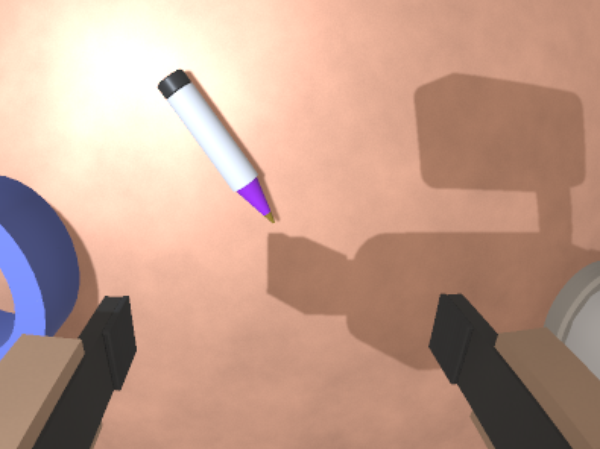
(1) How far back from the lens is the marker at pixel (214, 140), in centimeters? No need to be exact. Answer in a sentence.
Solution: The marker at pixel (214, 140) sits 19 cm from the camera.
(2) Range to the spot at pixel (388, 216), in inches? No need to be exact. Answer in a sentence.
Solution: Measured from the camera, the spot at pixel (388, 216) is 9 in away.
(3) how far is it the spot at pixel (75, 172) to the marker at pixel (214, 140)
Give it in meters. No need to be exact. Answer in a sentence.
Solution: The distance of the spot at pixel (75, 172) from the marker at pixel (214, 140) is about 0.08 m.
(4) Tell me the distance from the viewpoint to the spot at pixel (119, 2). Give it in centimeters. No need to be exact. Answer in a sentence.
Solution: The spot at pixel (119, 2) appears at a camera distance of 18 cm.
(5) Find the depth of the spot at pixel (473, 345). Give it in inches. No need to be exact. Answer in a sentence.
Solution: Relative to the camera, the spot at pixel (473, 345) sits at a depth of 4 in.
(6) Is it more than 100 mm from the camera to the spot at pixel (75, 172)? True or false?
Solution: True
